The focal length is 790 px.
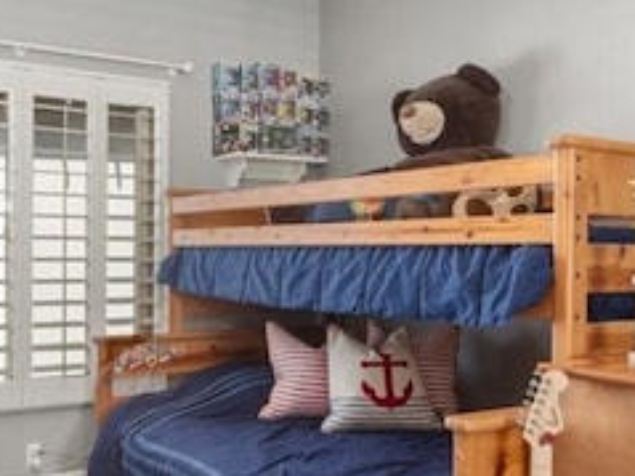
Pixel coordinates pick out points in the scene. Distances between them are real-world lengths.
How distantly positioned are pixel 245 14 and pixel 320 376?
1990mm

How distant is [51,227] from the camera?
340 cm

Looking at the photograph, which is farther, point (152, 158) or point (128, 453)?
point (152, 158)

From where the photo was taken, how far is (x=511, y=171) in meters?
2.36

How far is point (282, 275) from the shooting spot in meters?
3.09

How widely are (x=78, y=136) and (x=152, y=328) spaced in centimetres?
100

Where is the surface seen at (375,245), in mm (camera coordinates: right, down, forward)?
(171, 30, 2767)

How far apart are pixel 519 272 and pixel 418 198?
1.86 feet

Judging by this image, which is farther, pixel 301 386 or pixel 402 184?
pixel 301 386

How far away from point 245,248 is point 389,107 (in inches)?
48.0

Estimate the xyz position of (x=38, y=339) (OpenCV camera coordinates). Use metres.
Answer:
(-1.24, 0.45, 3.35)

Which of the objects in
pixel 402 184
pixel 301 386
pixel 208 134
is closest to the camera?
pixel 402 184

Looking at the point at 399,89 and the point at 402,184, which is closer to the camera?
the point at 402,184

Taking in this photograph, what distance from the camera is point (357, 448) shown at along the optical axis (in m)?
2.78

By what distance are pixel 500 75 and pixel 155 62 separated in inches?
60.5

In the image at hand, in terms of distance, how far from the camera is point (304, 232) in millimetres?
3020

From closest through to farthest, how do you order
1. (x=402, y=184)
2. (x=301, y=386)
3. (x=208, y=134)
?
(x=402, y=184)
(x=301, y=386)
(x=208, y=134)

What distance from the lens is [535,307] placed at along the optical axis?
2284mm

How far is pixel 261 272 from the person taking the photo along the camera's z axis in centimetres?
319

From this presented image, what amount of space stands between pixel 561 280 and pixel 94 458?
82.1 inches

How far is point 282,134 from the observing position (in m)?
3.96

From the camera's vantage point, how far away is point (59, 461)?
3.45 m

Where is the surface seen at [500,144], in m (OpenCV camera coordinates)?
(0.73, -0.39, 3.67)
